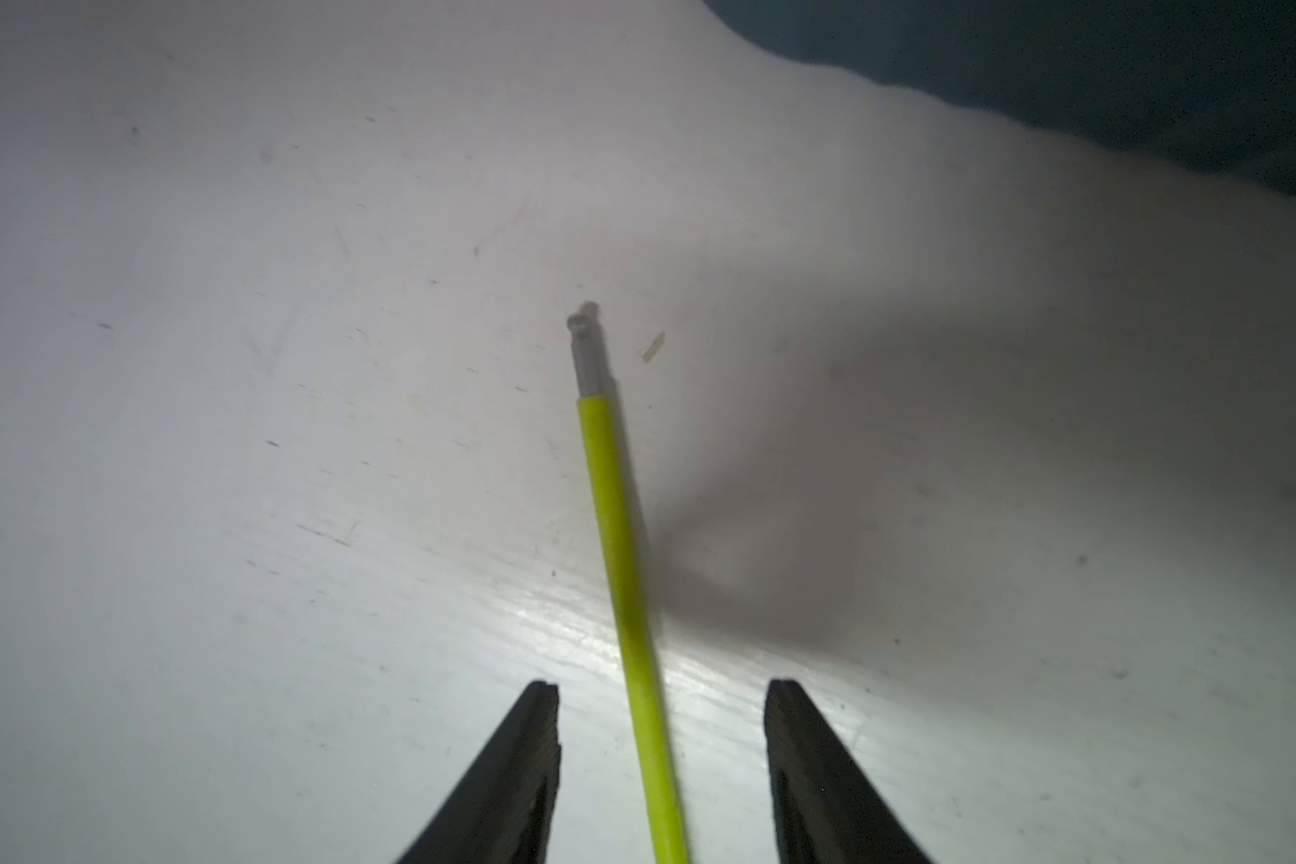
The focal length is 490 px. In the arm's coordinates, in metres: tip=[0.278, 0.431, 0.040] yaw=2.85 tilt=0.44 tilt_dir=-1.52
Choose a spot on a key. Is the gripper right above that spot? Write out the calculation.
Key: at (618, 539)
Where the gripper would land: (678, 636)
Error right in the picture ≈ -0.014 m
Error up in the picture ≈ 0.024 m
Picture right, in the arm's axes = (cos(yaw), sin(yaw)) = (cos(2.85), sin(2.85)) = (-0.958, 0.287)
Picture up, in the arm's axes = (-sin(yaw), cos(yaw)) = (-0.287, -0.958)
Move = error right × picture right + error up × picture up = -0.014 × (-0.958, 0.287) + 0.024 × (-0.287, -0.958) = (0.007, -0.027) m
New position = tip + move = (0.278, 0.431) + (0.007, -0.027) = (0.285, 0.404) m
Distance to move = √(0.007² + (-0.027)²) = 0.028 m
Lined up (within 0.02 m)? 0.028 ≥ 0.02, so no
